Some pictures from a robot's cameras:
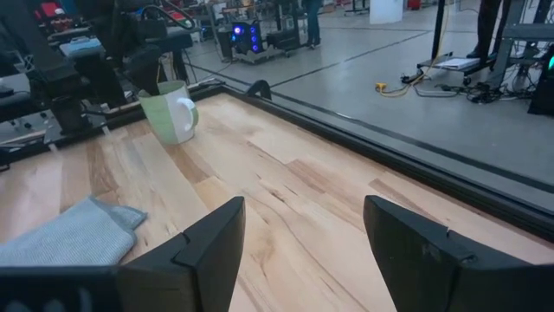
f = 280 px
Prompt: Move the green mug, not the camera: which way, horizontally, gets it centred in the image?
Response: Right.

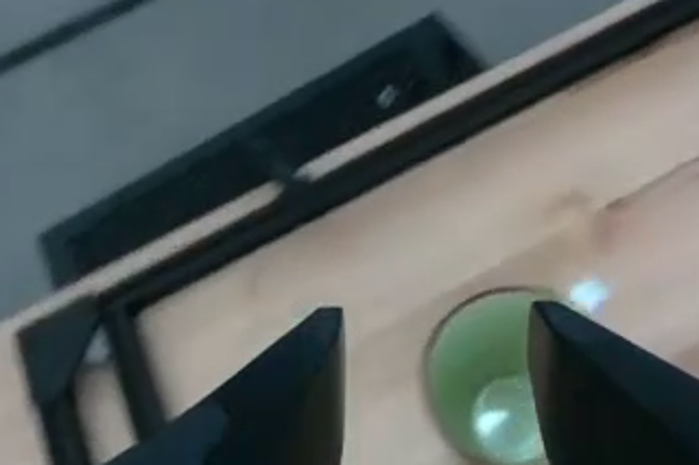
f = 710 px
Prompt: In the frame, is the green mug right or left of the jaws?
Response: Right.

